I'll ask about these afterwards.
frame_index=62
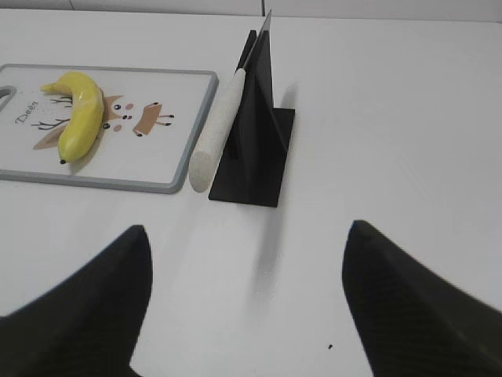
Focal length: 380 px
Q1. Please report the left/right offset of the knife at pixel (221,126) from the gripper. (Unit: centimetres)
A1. 1.8 centimetres left

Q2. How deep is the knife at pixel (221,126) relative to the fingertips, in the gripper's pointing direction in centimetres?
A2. 18.5 centimetres

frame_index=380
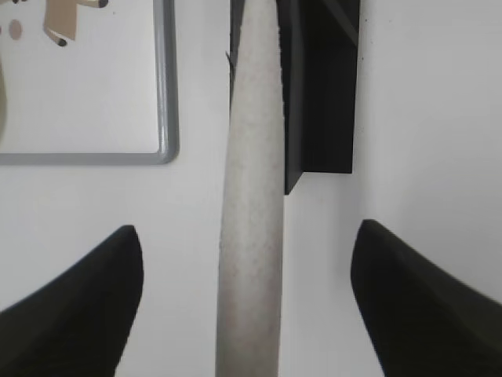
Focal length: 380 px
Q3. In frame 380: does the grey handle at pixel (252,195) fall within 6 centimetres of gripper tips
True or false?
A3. True

